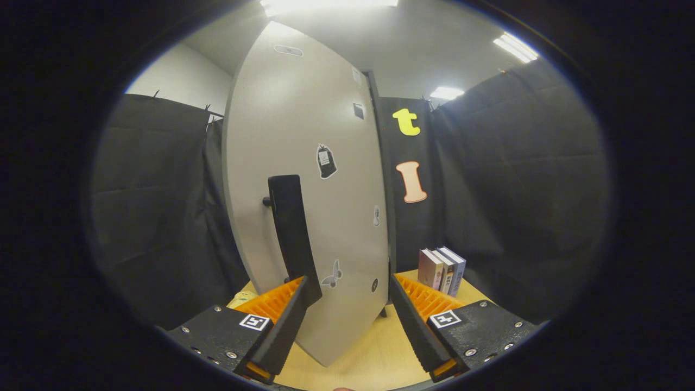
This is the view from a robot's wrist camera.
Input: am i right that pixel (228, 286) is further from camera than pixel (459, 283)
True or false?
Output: true
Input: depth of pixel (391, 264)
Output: 17.3 inches
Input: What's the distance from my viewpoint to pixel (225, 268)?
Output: 34.2 inches
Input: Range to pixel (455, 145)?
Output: 38.8 inches
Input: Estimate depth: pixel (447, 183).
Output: 41.6 inches
